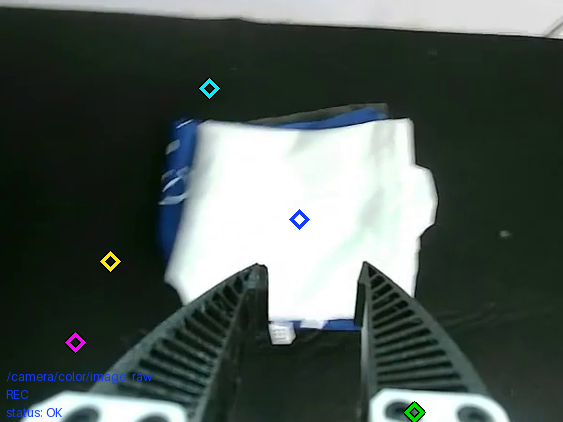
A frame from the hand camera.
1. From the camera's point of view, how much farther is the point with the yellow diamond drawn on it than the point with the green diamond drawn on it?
25.8 cm
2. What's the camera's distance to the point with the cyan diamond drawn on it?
38.0 cm
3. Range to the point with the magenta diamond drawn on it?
31.6 cm
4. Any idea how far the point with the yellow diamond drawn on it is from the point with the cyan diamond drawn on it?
16.8 cm
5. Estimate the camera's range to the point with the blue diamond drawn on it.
29.7 cm
